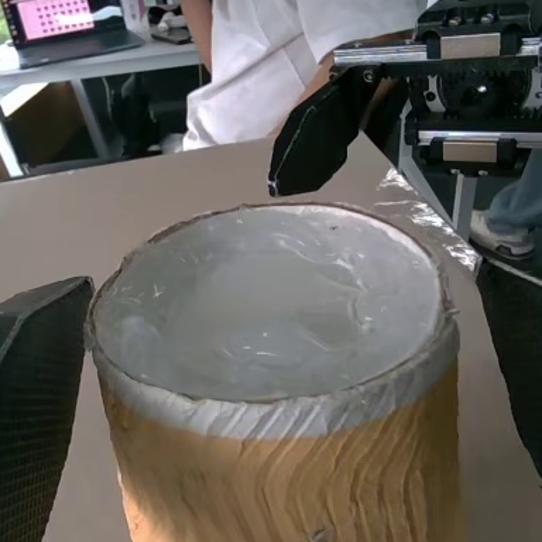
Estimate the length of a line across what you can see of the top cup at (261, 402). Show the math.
True size ≈ 5.0 cm
Endpoints: (104, 408), (456, 396)
Size in the image = √((456 - 104)² + (408 - 396)²) = 352 px
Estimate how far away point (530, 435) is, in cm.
8.6
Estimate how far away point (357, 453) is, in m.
0.068
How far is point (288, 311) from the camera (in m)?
0.086
